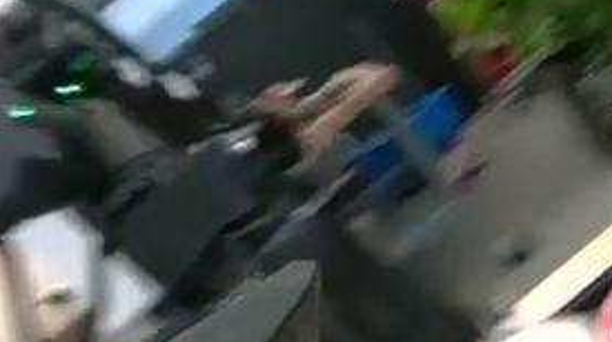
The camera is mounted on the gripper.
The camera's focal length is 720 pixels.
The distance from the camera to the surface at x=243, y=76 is 4198mm.
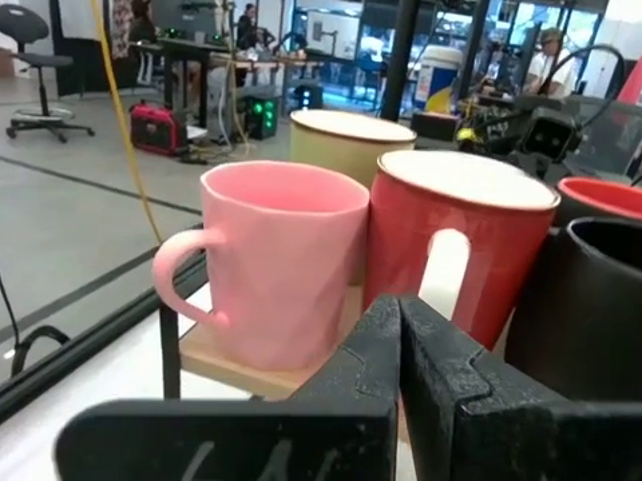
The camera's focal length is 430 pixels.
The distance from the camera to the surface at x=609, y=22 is 4040mm.
